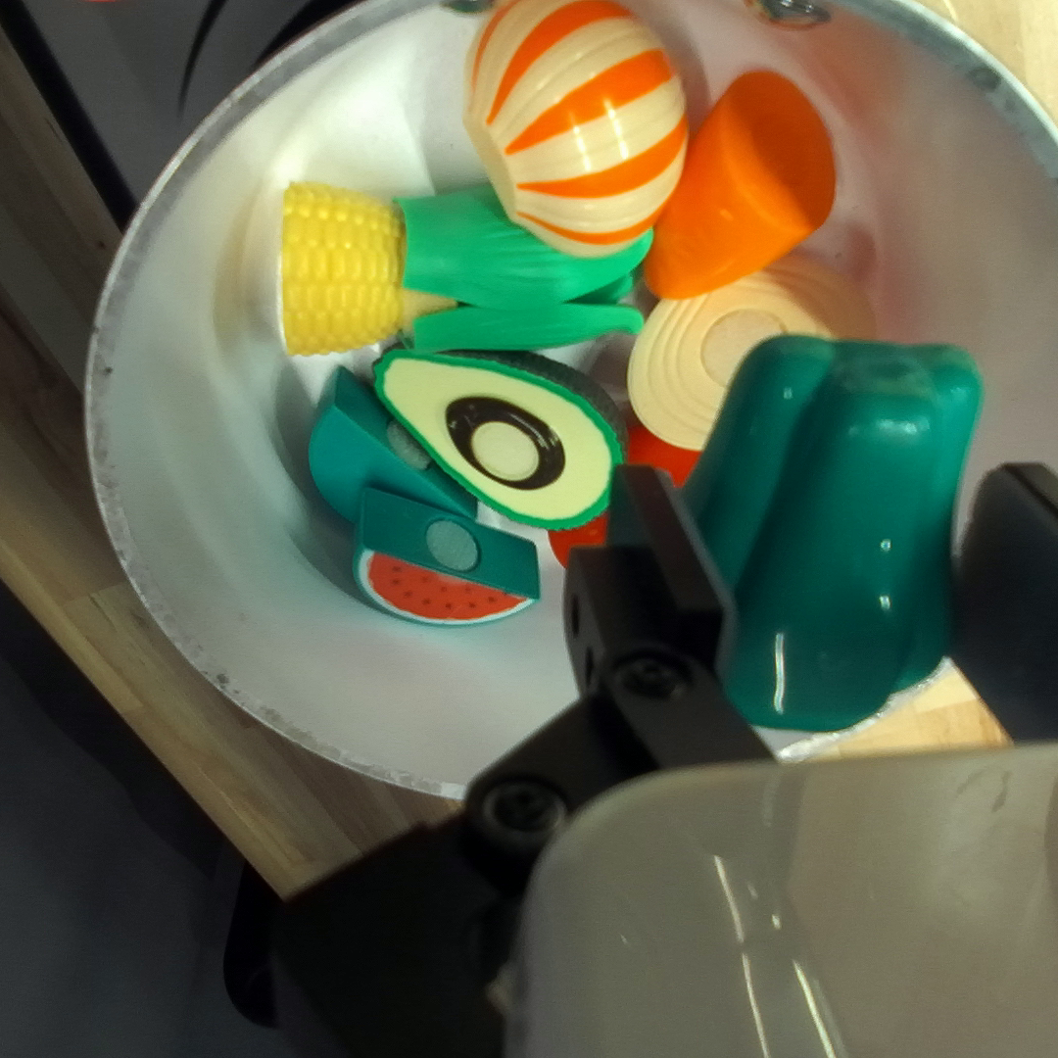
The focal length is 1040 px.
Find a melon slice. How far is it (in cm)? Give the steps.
Pixel: (434, 594)
Endpoints: (356, 543), (536, 598)
Apparent size = sqrt((536 - 356)^2 + (598 - 543)^2) = 188 px
Real size ≈ 5.0 cm
Depth = focal length * real size / apparent size = 1040 * 5.0 / 188 = 27.7 cm
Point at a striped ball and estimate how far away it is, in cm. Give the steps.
Pixel: (576, 149)
Endpoints: (466, 128), (687, 128)
Apparent size = 687 - 466 = 221 px
Real size ≈ 4.3 cm
Depth = focal length * real size / apparent size = 1040 * 4.3 / 221 = 20.2 cm
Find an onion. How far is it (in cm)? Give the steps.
Pixel: (681, 366)
Endpoints: (632, 405), (835, 272)
Apparent size = sqrt((835 - 632)^2 + (405 - 272)^2) = 243 px
Real size ≈ 5.4 cm
Depth = focal length * real size / apparent size = 1040 * 5.4 / 243 = 23.1 cm
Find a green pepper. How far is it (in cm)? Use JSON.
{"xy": [841, 548], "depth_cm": 14.1}
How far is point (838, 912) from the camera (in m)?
0.07
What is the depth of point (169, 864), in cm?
60.9
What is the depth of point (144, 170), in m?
0.27
